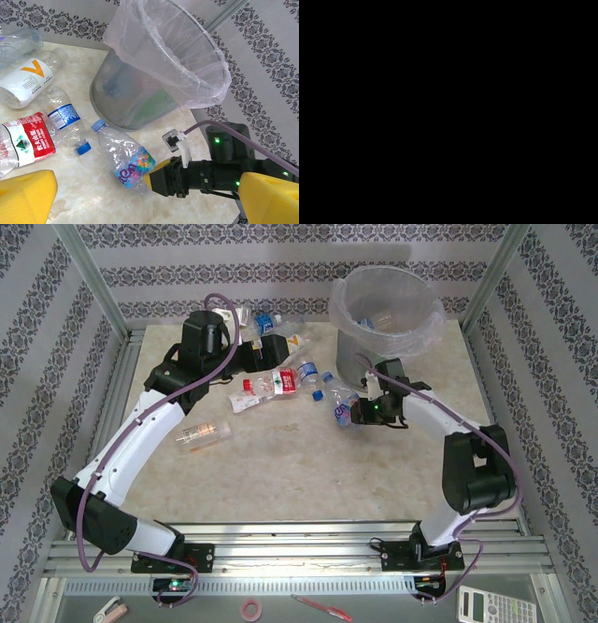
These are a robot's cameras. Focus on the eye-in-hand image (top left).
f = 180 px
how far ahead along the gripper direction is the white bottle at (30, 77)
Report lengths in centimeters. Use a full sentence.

Counting only the direction the gripper points, the white bottle at (30, 77) is ahead of the jaw tips by 29 centimeters.

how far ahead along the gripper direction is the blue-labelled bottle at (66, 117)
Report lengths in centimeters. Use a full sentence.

Counting only the direction the gripper points, the blue-labelled bottle at (66, 117) is ahead of the jaw tips by 27 centimeters.

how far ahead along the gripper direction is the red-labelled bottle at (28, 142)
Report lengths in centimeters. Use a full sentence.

Counting only the direction the gripper points, the red-labelled bottle at (28, 142) is ahead of the jaw tips by 20 centimeters.

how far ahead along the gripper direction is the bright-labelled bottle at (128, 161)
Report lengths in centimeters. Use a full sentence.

Counting only the direction the gripper points, the bright-labelled bottle at (128, 161) is ahead of the jaw tips by 25 centimeters.

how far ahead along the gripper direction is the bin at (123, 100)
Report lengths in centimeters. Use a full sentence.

Counting only the direction the gripper points, the bin at (123, 100) is ahead of the jaw tips by 32 centimeters.

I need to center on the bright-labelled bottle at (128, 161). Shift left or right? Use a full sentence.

To bring the tool in line with the bright-labelled bottle at (128, 161), nudge it left.

